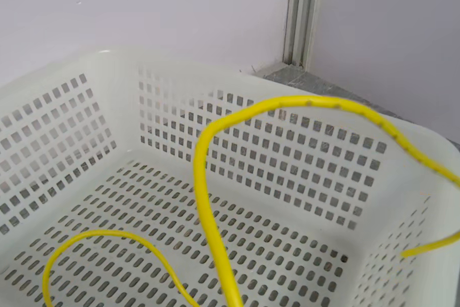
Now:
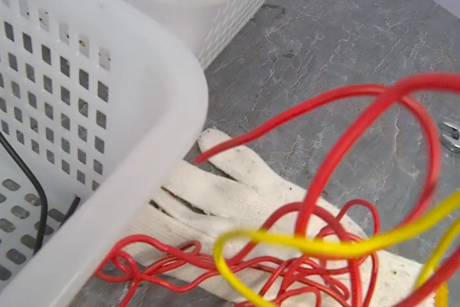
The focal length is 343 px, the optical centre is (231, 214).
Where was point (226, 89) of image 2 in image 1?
out of view
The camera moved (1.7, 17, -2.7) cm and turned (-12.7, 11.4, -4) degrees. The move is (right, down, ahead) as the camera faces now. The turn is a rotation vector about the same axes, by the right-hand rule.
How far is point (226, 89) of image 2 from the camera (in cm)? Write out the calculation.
In image 1: out of view, so can't triangulate
Depth ≈ 27.9 cm
